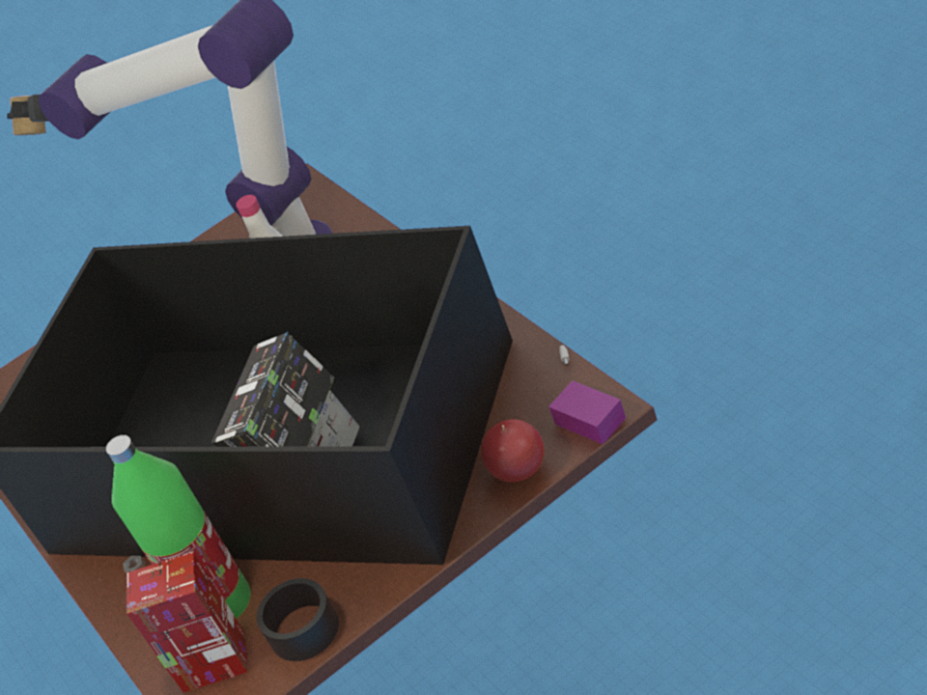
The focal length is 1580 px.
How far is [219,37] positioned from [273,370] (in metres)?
0.473

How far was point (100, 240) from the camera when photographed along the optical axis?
422.0cm

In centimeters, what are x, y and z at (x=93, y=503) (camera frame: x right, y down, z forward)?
(-49.1, 20.7, 210.1)

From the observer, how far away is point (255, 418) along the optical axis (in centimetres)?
198.1

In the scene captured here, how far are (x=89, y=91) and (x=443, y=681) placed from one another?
1223mm

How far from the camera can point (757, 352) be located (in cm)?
324.0

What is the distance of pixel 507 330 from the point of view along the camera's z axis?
7.372 ft

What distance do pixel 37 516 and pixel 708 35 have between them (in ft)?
8.242

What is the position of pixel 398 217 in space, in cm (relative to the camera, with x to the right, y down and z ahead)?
(-16.1, -32.1, 391.7)

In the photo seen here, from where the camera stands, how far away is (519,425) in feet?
6.699

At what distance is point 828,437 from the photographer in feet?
9.931

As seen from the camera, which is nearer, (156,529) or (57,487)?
(156,529)

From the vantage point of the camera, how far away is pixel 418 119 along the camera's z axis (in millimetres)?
4202

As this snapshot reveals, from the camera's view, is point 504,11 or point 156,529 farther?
point 504,11

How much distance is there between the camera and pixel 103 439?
2.344 meters

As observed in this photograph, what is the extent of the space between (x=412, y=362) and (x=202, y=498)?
0.408 meters
